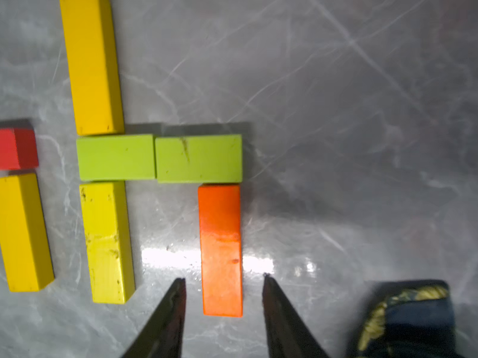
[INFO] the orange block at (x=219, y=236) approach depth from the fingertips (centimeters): 4.6
